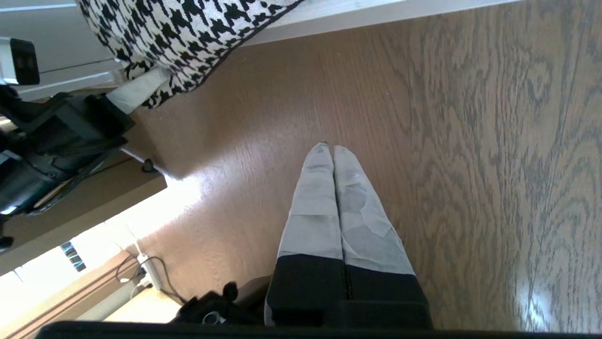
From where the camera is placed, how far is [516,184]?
29.3cm

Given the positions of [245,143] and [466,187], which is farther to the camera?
[245,143]

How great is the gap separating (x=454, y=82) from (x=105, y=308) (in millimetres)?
1282

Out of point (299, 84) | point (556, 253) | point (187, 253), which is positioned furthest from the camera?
point (187, 253)

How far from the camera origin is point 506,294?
35.4 cm

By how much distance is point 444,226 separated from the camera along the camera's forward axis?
14.31 inches

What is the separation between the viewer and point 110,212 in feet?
2.33

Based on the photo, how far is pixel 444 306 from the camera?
0.42m

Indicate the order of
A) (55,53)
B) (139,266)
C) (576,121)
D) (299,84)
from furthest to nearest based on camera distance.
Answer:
(139,266), (55,53), (299,84), (576,121)

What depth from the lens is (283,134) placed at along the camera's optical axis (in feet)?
1.51

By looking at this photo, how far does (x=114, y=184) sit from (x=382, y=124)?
68.8 centimetres

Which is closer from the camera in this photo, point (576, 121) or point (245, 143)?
point (576, 121)

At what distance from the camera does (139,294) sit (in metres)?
1.15

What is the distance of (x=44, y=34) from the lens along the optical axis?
1.534 ft

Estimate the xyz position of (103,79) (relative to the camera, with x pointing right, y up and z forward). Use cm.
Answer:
(-37.1, 16.7, 55.7)

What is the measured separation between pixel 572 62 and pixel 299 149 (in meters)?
0.31

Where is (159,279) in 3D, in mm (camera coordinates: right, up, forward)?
(-567, -430, 1187)

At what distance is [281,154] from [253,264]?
1.212 feet

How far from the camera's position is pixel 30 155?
0.30 meters

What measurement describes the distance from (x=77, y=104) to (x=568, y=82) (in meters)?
0.44

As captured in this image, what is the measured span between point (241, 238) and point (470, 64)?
0.59 m

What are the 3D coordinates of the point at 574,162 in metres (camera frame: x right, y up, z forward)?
(0.230, 0.007, 0.255)

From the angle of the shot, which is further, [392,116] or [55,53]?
[55,53]
